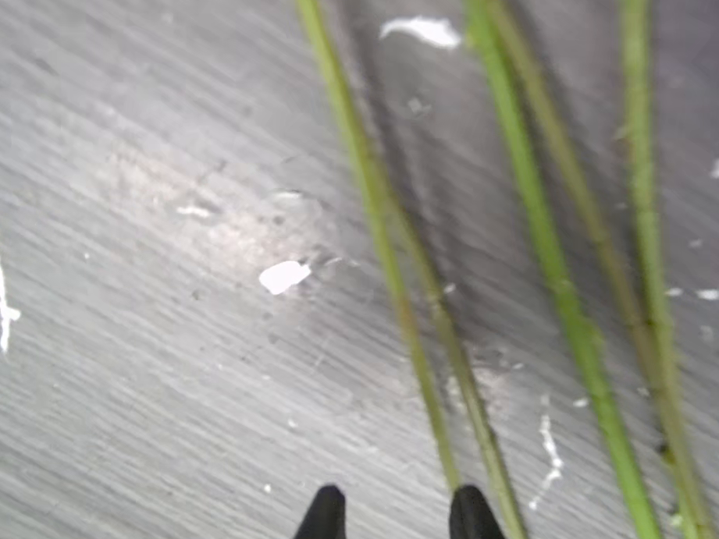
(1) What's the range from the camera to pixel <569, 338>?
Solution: 0.124 meters
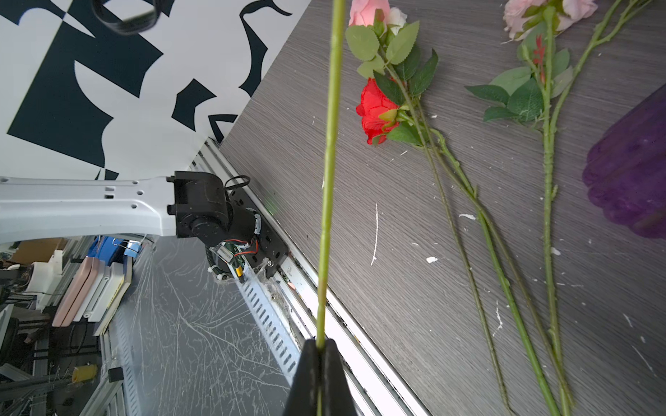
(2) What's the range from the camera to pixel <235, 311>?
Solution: 0.409 meters
